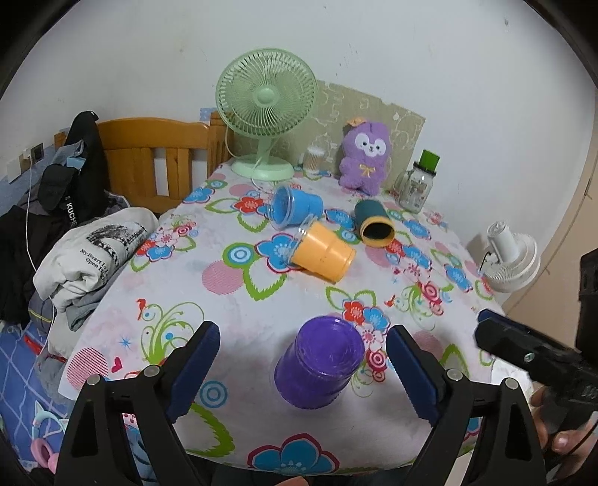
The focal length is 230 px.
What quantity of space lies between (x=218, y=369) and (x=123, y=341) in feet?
0.376

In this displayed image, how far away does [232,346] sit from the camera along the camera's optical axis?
221 millimetres

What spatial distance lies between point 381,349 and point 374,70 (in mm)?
695

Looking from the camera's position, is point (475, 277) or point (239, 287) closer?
point (239, 287)

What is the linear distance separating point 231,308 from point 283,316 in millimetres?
62

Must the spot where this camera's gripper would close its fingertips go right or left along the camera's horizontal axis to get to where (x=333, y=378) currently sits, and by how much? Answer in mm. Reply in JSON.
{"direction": "right", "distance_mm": 22}

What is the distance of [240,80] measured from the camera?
35.5 cm

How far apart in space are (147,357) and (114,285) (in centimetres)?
12.1

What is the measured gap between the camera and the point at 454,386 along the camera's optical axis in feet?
0.201

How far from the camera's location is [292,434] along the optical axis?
6.41 inches

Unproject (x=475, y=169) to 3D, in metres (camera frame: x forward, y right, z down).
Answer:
(0.615, 0.645, -0.335)

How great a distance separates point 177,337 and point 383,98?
2.430 ft

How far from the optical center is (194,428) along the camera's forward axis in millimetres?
146

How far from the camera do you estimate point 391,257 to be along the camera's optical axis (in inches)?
15.87

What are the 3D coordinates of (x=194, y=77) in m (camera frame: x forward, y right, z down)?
(0.477, -0.324, -0.559)

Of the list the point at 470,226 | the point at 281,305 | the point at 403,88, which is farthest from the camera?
the point at 470,226

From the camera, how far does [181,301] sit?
0.804 feet

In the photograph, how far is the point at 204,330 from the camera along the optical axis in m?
0.100

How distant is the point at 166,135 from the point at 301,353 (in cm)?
76.5

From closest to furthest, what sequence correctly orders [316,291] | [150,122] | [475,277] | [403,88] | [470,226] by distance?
[316,291] → [475,277] → [403,88] → [150,122] → [470,226]

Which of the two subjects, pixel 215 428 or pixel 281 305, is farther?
pixel 281 305

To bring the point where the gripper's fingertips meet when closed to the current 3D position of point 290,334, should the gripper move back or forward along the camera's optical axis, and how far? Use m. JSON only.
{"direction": "forward", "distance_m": 0.117}

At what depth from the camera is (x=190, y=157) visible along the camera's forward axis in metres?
0.648

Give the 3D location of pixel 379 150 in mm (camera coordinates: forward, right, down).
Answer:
(560, 219, -304)

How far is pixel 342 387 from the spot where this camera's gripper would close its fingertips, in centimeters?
8.0

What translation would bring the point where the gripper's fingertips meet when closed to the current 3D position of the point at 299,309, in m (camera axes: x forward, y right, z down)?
(0.146, -0.001, 0.025)

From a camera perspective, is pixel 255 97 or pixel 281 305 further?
pixel 255 97
